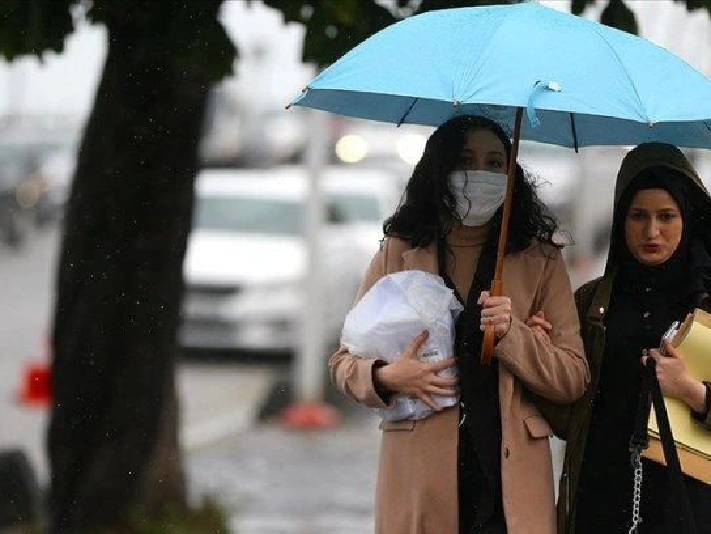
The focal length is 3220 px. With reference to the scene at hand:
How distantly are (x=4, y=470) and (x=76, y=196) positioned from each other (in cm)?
250

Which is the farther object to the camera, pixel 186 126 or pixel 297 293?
pixel 297 293

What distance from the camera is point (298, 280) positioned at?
30.6 meters

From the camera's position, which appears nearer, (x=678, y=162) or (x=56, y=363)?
(x=678, y=162)

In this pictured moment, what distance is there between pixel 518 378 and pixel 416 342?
0.85 feet

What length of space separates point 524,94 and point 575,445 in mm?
1100

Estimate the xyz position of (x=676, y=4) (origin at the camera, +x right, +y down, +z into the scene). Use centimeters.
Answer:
(113, -92, 1131)

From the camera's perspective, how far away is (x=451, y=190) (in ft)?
25.6

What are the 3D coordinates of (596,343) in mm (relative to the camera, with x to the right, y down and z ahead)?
(582, 185, 7767)

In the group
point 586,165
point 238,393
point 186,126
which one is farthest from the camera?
point 586,165

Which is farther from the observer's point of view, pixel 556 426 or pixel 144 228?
pixel 144 228

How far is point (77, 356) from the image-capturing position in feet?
46.9

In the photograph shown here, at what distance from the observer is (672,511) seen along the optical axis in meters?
7.54

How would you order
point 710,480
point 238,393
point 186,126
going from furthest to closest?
point 238,393, point 186,126, point 710,480

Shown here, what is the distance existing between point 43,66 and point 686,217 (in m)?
5.48

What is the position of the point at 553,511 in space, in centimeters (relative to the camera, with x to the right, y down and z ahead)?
(48, 59, 774)

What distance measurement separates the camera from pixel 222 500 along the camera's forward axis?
1686 centimetres

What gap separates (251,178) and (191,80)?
72.5ft

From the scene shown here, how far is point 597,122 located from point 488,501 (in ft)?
4.79

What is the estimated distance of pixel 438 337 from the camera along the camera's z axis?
7.71 m

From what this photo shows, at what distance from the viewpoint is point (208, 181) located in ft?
115

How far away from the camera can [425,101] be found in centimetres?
880

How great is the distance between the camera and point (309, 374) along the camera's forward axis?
25718 mm
